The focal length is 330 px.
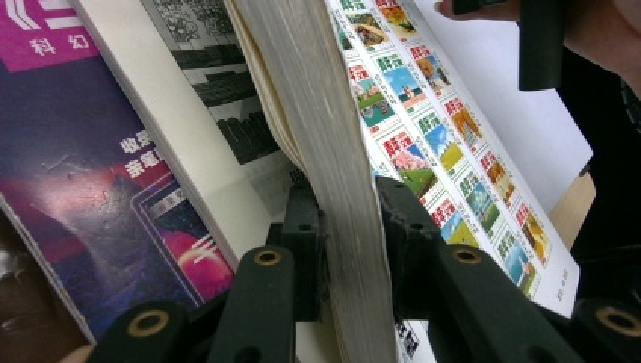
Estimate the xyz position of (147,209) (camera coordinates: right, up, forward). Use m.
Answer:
(-0.051, -0.008, 0.096)

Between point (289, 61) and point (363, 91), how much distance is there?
96 millimetres

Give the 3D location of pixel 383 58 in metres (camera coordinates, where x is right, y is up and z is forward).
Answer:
(0.038, 0.074, 0.197)

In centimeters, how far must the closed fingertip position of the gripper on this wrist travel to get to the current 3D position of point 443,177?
10.0

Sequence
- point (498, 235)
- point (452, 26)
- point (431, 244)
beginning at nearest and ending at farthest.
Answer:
point (431, 244)
point (498, 235)
point (452, 26)

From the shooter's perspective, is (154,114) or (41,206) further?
(154,114)

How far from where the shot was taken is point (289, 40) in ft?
0.28

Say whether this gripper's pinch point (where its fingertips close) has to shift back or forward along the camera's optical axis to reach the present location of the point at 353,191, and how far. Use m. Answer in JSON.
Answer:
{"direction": "back", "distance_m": 0.028}

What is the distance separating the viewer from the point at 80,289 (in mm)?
80

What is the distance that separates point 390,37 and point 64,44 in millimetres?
175

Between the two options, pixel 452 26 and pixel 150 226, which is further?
pixel 452 26

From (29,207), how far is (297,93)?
0.232ft

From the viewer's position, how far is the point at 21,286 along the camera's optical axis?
0.09m

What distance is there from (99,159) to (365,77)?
0.13 meters

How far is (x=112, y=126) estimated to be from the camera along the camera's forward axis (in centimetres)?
9.7

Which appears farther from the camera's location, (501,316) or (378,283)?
(378,283)

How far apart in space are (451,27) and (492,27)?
0.369ft

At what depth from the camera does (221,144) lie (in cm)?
9.4

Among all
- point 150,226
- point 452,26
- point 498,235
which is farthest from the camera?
point 452,26

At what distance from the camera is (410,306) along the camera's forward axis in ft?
0.27

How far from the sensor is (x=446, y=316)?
0.07 meters

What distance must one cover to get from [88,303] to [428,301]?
83mm

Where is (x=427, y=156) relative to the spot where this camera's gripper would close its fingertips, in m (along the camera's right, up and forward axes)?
(0.052, 0.022, 0.075)

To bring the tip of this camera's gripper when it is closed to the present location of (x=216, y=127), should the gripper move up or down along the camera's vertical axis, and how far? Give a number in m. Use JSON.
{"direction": "up", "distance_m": 0.023}

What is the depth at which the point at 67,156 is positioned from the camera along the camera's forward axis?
3.42 inches

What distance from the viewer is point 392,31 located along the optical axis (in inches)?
8.45

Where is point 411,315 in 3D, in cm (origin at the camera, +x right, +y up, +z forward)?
(2.3, -3.4, 8.3)
